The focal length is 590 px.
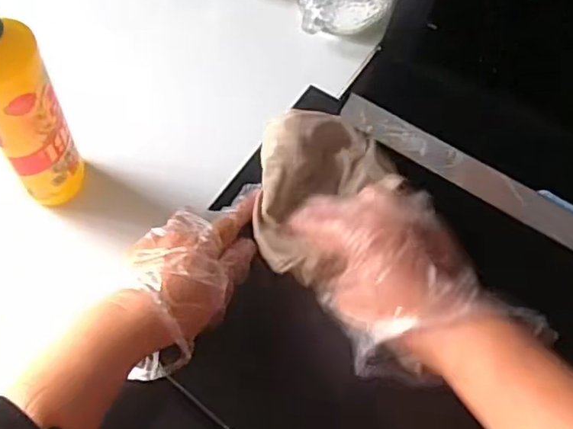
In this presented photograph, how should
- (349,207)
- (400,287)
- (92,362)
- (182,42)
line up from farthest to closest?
(182,42)
(349,207)
(400,287)
(92,362)

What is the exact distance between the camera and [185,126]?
633mm

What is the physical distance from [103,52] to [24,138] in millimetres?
258

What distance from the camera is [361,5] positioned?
599 mm

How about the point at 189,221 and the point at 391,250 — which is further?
the point at 189,221

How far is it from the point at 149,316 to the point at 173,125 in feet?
1.02

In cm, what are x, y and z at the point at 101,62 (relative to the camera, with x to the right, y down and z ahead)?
(-20.9, -17.0, 62.3)

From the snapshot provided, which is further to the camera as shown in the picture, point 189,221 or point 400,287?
point 189,221

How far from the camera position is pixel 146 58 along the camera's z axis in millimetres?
637

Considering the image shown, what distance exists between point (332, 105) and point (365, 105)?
0.092 ft

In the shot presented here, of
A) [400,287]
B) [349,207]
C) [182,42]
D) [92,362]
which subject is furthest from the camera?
[182,42]

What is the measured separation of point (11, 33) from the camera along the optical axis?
1.129ft

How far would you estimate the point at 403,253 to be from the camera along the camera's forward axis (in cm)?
38.3

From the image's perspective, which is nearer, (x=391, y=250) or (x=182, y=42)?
(x=391, y=250)

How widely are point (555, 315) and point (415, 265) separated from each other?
0.45 m

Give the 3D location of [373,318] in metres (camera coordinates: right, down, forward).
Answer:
(0.048, 0.060, 0.380)

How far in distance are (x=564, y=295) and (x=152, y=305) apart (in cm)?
54.8

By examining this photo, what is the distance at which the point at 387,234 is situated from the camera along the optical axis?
0.38 metres

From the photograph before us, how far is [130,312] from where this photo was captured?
36.1cm

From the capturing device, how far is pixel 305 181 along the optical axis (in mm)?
448

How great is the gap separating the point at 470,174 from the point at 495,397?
199mm

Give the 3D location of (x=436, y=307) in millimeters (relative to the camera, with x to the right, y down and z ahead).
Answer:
(81, 50, 367)

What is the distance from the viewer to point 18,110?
37.5cm
